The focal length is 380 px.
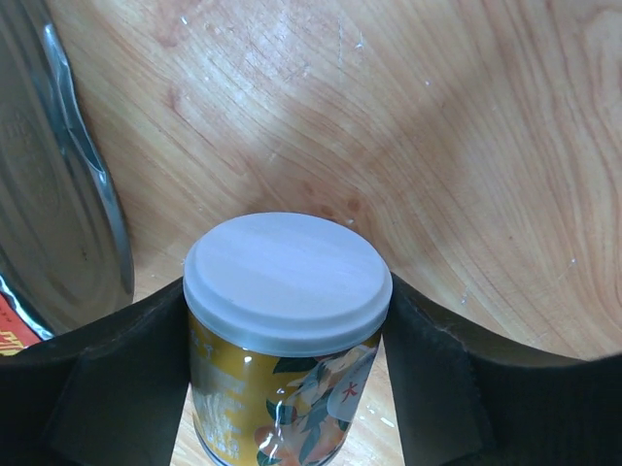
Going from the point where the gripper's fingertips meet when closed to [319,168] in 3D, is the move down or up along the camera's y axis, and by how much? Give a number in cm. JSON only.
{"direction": "up", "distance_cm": 4.3}

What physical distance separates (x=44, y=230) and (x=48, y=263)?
11 millimetres

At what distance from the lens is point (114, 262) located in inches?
6.15

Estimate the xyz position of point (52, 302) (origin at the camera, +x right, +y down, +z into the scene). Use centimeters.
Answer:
(-8.1, 2.3, 11.9)

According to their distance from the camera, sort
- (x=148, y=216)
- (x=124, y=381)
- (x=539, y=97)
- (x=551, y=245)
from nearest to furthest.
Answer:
(x=124, y=381) < (x=539, y=97) < (x=551, y=245) < (x=148, y=216)

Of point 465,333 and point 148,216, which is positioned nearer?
point 465,333

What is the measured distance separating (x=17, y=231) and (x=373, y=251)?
10.9cm

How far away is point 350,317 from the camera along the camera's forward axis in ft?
0.345

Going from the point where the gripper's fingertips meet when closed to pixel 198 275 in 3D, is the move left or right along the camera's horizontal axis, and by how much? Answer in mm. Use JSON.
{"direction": "left", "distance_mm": 25}

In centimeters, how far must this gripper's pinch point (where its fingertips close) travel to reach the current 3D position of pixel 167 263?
6.4

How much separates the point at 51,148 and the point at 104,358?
89mm

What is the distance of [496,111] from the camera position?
124mm

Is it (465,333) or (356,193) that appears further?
(356,193)

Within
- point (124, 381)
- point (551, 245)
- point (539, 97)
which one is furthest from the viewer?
point (551, 245)

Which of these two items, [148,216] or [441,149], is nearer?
[441,149]

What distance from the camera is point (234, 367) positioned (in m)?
0.103

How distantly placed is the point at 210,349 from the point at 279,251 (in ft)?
0.118

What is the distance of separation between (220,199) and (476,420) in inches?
4.76

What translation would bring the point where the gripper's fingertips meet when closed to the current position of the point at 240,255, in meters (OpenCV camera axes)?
(-0.015, -0.012, -0.031)

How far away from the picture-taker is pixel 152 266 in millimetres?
177

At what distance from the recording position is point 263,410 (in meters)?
0.108

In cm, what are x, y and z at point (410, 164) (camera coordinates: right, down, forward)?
(3.7, -2.4, 13.6)

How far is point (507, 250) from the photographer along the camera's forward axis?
14.6 centimetres

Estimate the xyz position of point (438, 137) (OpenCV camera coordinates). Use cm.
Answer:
(4.5, -3.2, 13.1)

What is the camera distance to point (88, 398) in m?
0.071

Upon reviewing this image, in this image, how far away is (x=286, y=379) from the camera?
0.102m

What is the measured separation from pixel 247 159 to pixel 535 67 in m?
0.102
